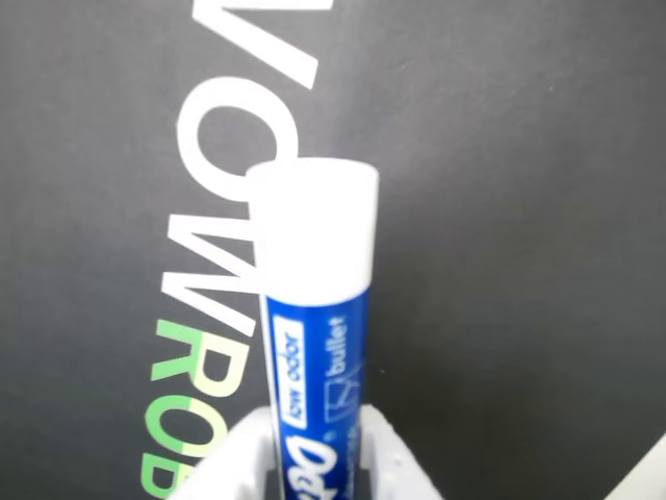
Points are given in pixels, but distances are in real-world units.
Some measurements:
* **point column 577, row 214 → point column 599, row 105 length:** 1.3 inches
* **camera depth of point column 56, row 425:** 7.1 inches
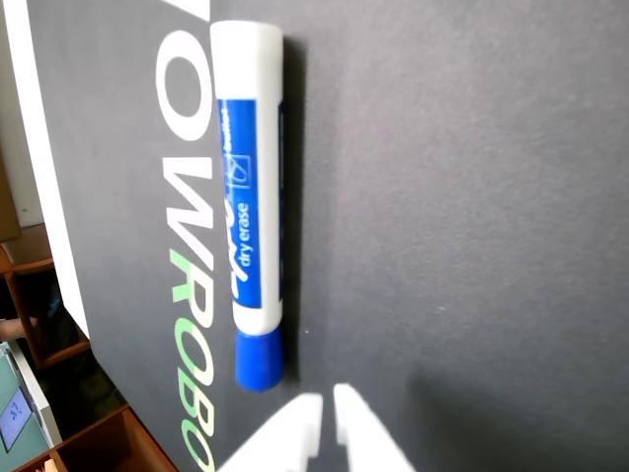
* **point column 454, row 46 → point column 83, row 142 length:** 9.1 inches
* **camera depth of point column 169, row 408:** 9.5 inches
